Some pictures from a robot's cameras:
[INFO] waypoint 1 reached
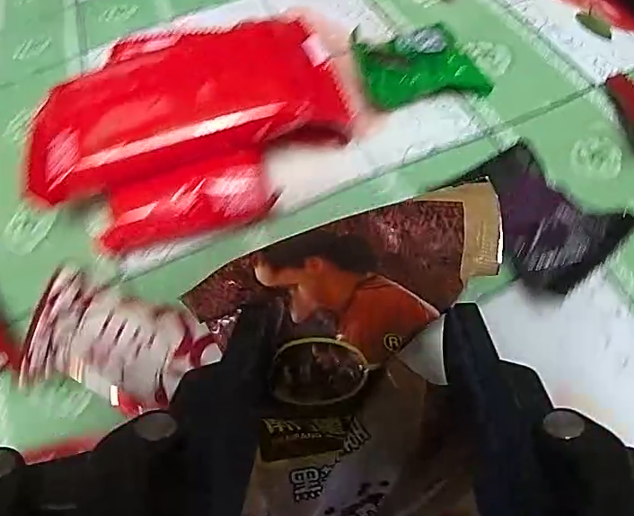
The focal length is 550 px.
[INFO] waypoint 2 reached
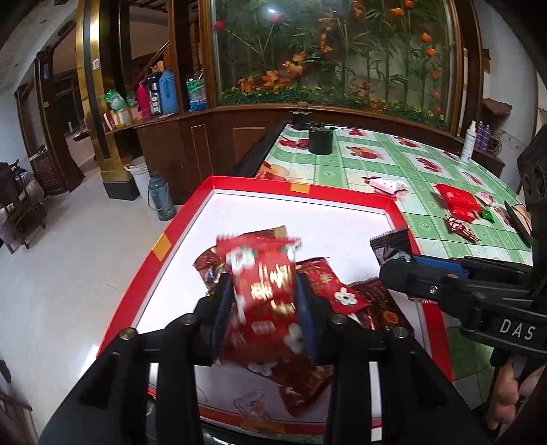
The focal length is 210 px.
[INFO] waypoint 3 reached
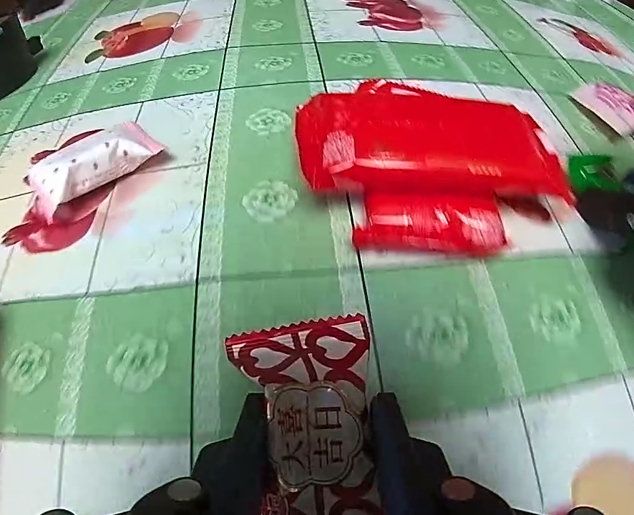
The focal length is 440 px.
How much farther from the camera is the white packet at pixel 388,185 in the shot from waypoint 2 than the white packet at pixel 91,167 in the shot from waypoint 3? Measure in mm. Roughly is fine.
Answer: 129 mm
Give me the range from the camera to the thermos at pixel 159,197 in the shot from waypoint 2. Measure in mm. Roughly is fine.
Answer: 1414 mm
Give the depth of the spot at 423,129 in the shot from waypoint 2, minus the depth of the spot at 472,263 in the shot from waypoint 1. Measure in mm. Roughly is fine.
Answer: 900 mm
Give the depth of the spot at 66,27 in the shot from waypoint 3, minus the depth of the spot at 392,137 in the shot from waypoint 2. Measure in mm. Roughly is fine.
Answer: -256 mm
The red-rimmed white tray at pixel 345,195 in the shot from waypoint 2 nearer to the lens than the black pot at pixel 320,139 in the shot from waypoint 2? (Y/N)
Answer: Y
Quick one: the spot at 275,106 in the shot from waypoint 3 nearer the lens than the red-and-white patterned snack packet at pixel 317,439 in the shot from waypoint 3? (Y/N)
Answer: N
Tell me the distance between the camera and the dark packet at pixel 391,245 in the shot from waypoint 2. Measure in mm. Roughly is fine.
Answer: 118 mm
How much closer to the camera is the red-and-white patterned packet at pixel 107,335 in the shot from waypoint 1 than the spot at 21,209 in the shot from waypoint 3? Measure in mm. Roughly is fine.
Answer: 37 mm
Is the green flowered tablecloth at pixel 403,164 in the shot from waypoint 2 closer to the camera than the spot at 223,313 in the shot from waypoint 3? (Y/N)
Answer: N
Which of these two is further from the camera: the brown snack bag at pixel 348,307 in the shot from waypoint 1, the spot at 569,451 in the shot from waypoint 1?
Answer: the brown snack bag at pixel 348,307 in the shot from waypoint 1
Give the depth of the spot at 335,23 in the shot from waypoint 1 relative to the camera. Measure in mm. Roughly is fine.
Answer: 242 mm
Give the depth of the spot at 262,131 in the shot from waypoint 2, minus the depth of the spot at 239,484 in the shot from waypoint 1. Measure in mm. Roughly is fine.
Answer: 1248 mm
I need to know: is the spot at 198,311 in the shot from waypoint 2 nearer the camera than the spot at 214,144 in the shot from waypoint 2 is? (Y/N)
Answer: Y
